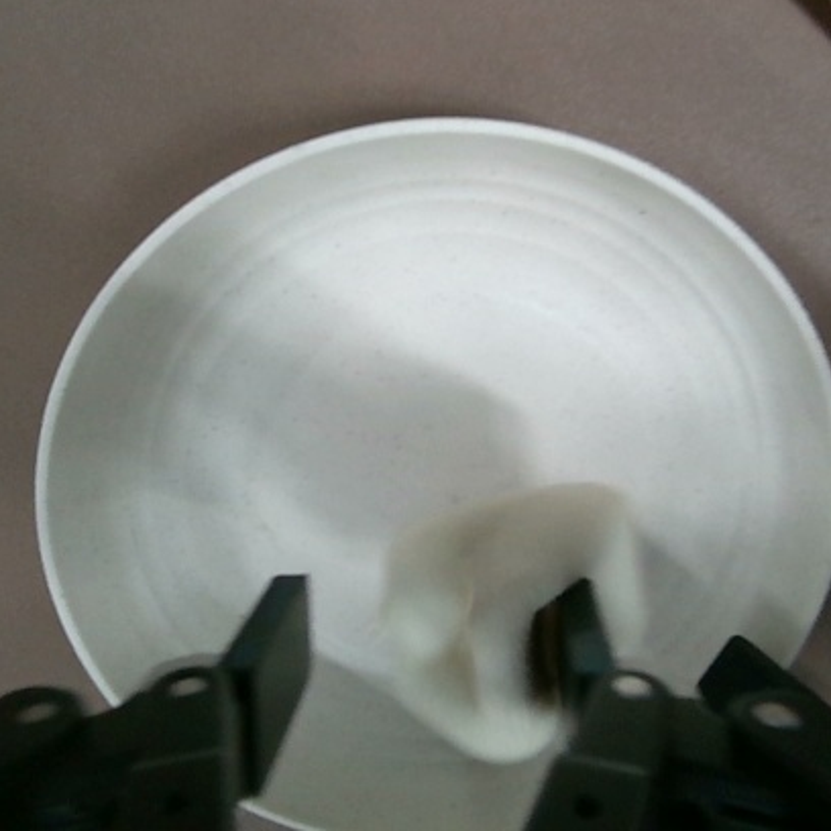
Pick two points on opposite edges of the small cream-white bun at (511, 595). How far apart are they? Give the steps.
Actual size ≈ 5.1 cm
Endpoints: (497, 498), (536, 754)
Size in the image = sqrt((536 - 497)^2 + (754 - 498)^2) = 259 px
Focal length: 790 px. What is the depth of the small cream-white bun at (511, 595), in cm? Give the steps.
Distance = focal length * actual size / size in the image = 790 * 5.1 / 259 = 15.6 cm
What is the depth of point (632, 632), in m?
0.17
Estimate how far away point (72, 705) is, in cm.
10.9
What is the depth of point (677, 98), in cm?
19.5
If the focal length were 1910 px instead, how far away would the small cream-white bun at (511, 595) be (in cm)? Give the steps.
Distance = focal length * actual size / size in the image = 1910 * 5.1 / 259 = 37.6 cm
